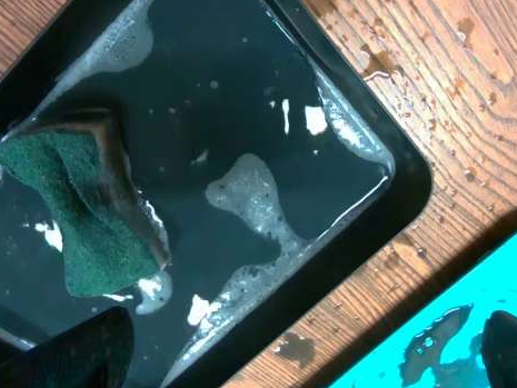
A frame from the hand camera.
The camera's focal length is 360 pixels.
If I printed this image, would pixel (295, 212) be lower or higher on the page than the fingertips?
Higher
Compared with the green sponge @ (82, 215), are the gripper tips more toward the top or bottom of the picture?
Bottom
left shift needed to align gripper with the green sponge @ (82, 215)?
Yes
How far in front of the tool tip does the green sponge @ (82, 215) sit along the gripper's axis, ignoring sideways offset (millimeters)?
88
